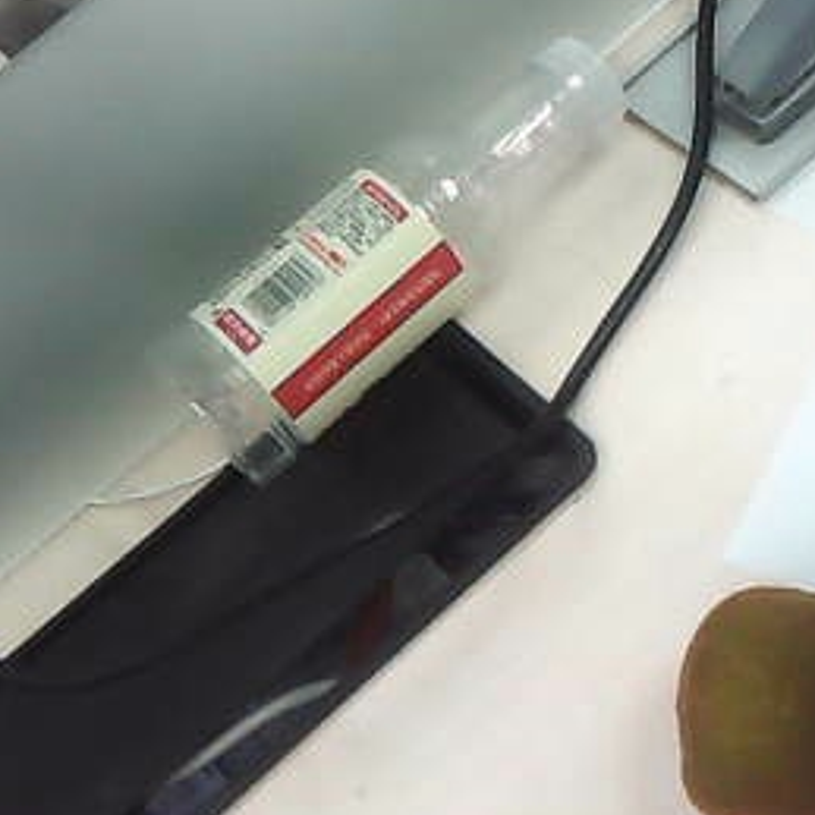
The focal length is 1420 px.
| breadth of the bottle | 0.061 m |
| the bottle longest visible dimension | 0.198 m |
| camera depth of the bottle | 0.501 m |
